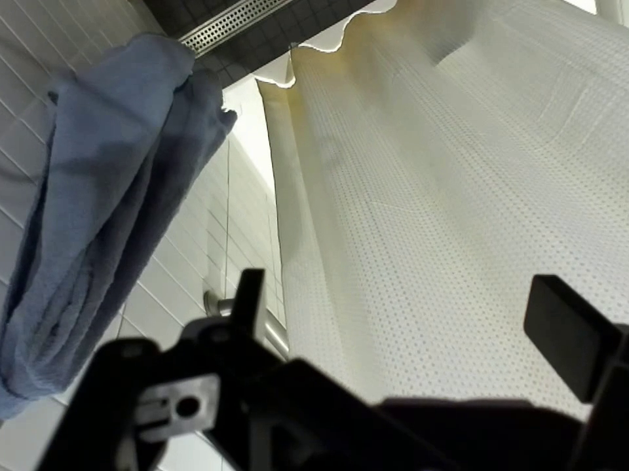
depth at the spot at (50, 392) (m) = 0.35
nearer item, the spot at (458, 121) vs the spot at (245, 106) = spot at (458, 121)
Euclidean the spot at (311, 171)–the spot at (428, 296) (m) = 0.39
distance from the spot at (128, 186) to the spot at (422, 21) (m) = 0.96
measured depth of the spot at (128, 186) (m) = 0.54
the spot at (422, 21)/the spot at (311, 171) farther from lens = spot at (422, 21)
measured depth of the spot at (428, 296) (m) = 0.56
